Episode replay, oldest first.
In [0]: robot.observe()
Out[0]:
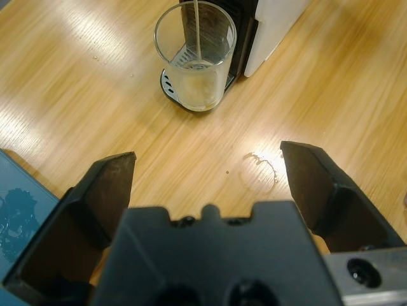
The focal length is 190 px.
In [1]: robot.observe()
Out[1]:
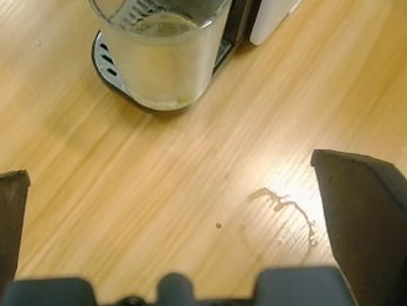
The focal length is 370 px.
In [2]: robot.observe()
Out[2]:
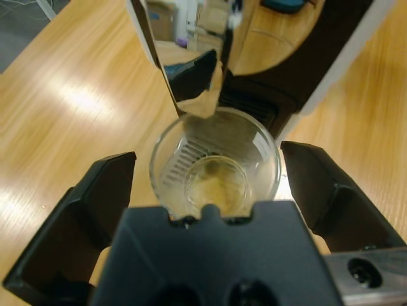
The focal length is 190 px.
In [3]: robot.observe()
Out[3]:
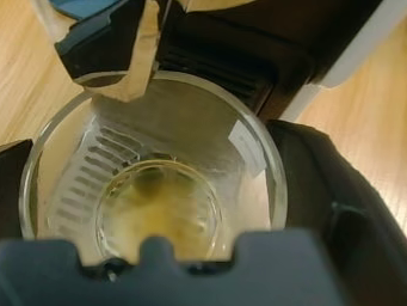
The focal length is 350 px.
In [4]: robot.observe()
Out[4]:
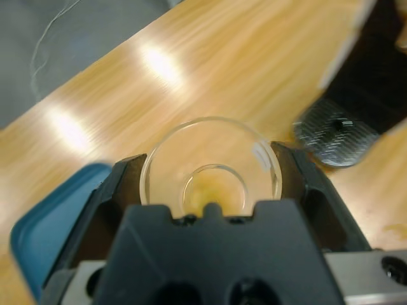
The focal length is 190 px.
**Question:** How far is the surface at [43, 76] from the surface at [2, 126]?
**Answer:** 0.454 m.

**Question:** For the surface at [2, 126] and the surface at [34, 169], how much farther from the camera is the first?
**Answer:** 1.003 m.

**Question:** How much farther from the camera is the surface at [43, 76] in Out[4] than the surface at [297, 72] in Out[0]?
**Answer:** 1.099 m.

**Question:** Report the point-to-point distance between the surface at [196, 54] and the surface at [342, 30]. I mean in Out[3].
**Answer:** 0.039 m.

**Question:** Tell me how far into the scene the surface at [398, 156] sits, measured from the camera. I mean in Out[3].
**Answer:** 0.227 m.

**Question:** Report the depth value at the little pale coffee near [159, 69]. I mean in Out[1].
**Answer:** 0.207 m.

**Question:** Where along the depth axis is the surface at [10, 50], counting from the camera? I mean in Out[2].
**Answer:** 1.374 m.

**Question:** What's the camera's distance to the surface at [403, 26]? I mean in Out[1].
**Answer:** 0.315 m.

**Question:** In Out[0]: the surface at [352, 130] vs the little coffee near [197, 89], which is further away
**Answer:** The surface at [352, 130].

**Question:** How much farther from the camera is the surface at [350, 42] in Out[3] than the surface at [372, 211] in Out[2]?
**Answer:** 0.023 m.

